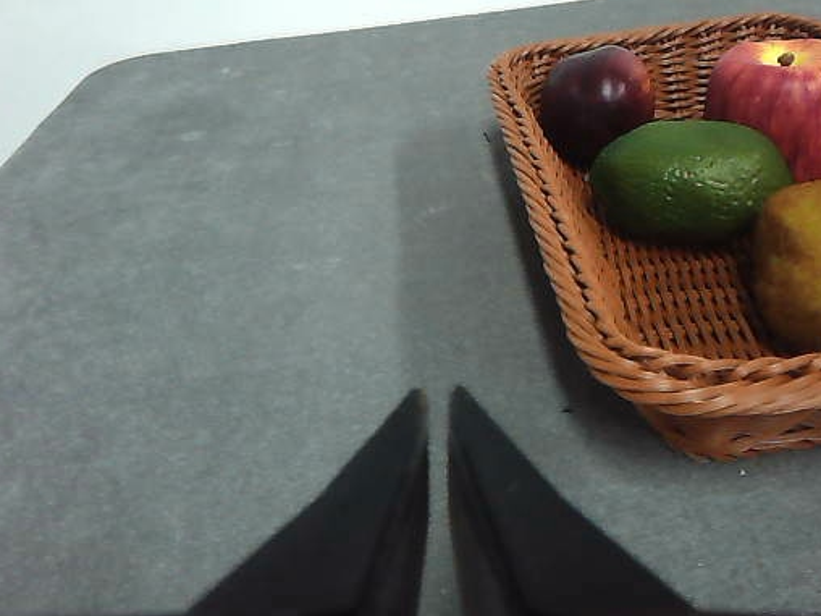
Q1. Which image half, right or left, should the arm drop a lid in so it is on the other side from the part of the basket seen at x=661, y=320?
A1. left

Q2. If the arm reached for the image centre instead of the green fruit seen at x=679, y=180, which way would it need to shift to reach the green fruit seen at x=679, y=180, left or right?
A2. right

Q3. Stitching this image onto the right end of a panorama, would the red-and-yellow apple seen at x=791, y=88 sit nearer the stitch line than the far edge?
A3. no

